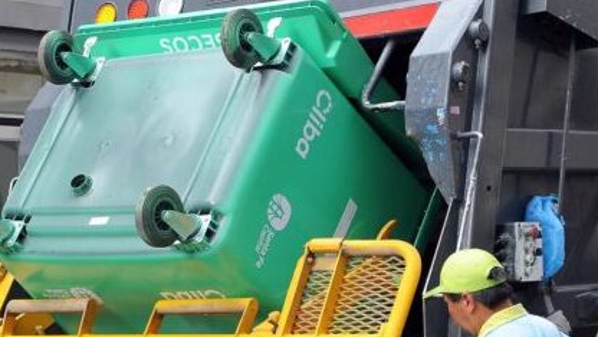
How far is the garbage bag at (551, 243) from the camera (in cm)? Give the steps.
Endpoints: (537, 195), (558, 274)
Physical size: about 25.7 cm
Apparent size = sqrt((558 - 537)^2 + (274 - 195)^2) = 82 px
Focal length: about 1590 px
Depth = focal length * physical size / apparent size = 1590 * 25.7 / 82 = 498.3 cm
